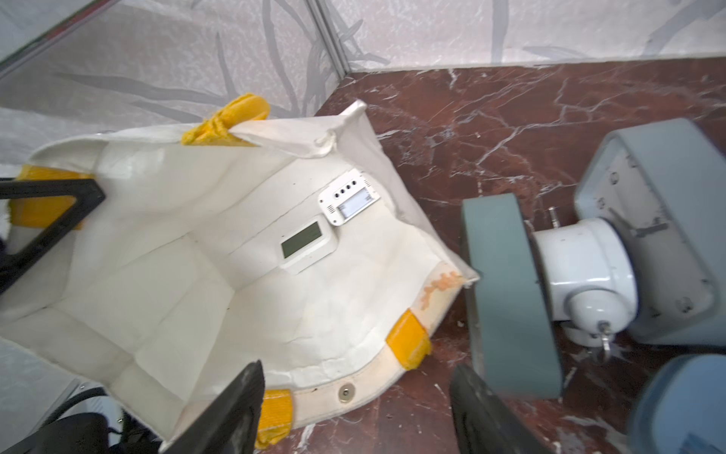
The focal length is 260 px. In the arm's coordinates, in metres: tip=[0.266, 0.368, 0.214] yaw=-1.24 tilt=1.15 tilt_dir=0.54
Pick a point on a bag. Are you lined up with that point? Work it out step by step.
Bag: pixel (160, 298)
Spot straight below the gripper: (443, 410)
Error right in the picture ~ -0.245 m
Error up in the picture ~ 0.085 m
Picture right, in the arm's axes = (cos(yaw), sin(yaw)) = (cos(-1.24), sin(-1.24)) = (0.325, -0.946)
Picture up, in the arm's axes = (-sin(yaw), cos(yaw)) = (0.946, 0.325)
Move = error right * picture right + error up * picture up = -0.245 * (0.325, -0.946) + 0.085 * (0.946, 0.325) = (0.001, 0.259) m
Target = tip + move = (0.266, 0.368) + (0.001, 0.259) = (0.267, 0.627) m
Distance to move = sqrt(0.001**2 + 0.259**2) = 0.259 m
Lined up (within 0.02 m)? 0.259 >= 0.02, so no
